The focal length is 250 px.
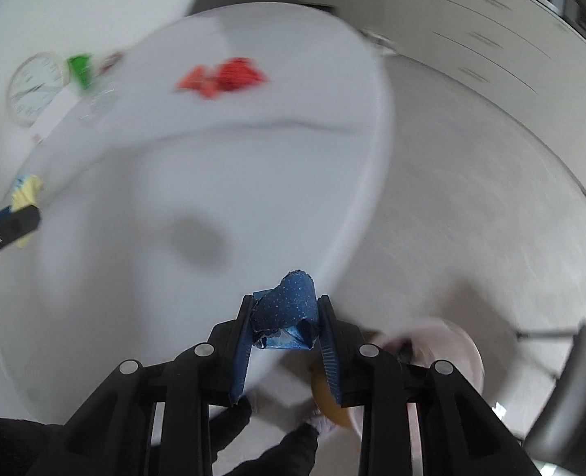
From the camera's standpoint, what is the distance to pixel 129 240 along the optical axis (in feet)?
0.79

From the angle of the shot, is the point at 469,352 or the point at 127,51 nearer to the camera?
the point at 469,352

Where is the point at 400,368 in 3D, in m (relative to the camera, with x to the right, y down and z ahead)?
(0.033, 0.040, 0.065)

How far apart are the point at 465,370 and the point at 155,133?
657 millimetres

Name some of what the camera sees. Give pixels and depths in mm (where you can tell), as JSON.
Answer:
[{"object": "clock", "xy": [34, 89]}, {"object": "dark blue speckled paper wad", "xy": [285, 305], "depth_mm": 101}, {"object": "white bin", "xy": [462, 350], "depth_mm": 345}, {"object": "dark chair", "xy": [567, 401]}]

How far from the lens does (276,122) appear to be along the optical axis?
10.44 inches

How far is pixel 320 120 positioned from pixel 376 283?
0.77m

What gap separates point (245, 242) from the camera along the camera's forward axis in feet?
0.71

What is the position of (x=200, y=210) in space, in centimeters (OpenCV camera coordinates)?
(-9.1, -2.8, 23.6)

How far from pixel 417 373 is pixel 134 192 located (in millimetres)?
328

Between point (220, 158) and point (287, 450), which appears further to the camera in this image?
point (287, 450)

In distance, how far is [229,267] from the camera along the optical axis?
8.24 inches

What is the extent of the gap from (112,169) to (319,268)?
0.33 m

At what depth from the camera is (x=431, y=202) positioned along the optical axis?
3.227 feet

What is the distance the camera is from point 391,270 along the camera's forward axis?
90.9 centimetres

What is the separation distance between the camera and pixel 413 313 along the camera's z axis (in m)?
0.83

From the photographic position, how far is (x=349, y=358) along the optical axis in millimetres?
74
